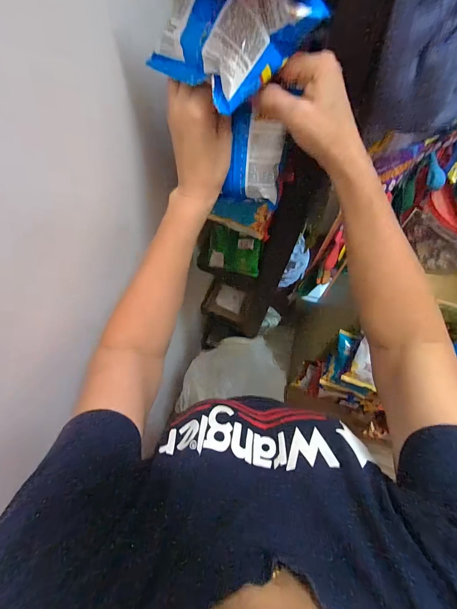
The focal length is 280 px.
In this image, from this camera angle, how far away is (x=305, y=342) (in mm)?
1380

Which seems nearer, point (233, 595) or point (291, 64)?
point (233, 595)

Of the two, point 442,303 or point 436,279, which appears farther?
point 436,279

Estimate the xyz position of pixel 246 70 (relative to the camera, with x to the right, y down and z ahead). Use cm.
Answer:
(1.4, -18.5, 22.1)

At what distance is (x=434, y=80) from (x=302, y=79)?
0.12 metres

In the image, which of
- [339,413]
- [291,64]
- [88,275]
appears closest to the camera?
[291,64]

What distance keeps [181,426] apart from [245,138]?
1.015 feet

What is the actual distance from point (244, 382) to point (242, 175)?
0.61 m

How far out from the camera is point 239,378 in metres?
0.81

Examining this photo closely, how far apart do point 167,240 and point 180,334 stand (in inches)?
24.37

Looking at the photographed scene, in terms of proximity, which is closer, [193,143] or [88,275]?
[193,143]

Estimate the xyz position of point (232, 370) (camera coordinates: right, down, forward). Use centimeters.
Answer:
(1.3, 19.3, 81.7)

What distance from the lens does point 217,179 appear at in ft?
0.96

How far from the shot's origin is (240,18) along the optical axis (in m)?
0.21

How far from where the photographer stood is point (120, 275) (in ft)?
1.26

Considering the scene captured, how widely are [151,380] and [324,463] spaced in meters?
0.20

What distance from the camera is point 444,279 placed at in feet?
2.04

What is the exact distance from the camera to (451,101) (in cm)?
27.6

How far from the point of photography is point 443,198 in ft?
1.69

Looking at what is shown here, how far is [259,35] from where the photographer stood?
217mm

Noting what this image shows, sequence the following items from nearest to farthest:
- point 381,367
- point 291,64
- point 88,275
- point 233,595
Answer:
1. point 233,595
2. point 291,64
3. point 381,367
4. point 88,275

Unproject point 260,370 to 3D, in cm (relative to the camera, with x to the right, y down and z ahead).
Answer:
(9.0, 18.6, 79.4)

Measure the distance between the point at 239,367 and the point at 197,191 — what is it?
0.60 metres
